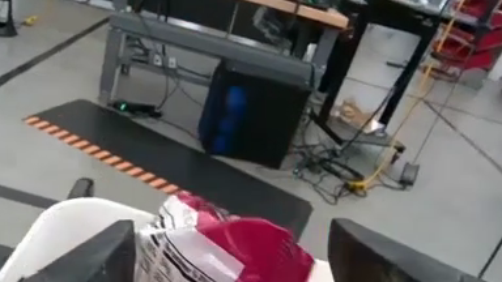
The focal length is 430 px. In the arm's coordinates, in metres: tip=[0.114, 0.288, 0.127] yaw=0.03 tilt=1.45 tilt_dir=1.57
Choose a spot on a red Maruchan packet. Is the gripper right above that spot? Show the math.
Red Maruchan packet: at (224, 264)
Going straight down, the gripper lands at: (217, 274)
Gap right in the picture: about 0.001 m
Gap up in the picture: about 0.002 m
Picture right, in the arm's axes = (cos(yaw), sin(yaw)) = (cos(0.03), sin(0.03)) = (1.000, 0.030)
Picture up, in the arm's axes = (-sin(yaw), cos(yaw)) = (-0.030, 1.000)
Move = gap right * picture right + gap up * picture up = 0.001 * (1.000, 0.030) + 0.002 * (-0.030, 1.000) = (0.001, 0.002) m
New position = tip + move = (0.114, 0.288) + (0.001, 0.002) = (0.115, 0.290) m
Distance to move = sqrt(0.001^2 + 0.002^2) = 0.002 m
Lined up (within 0.02 m)? 0.002 < 0.02, so yes
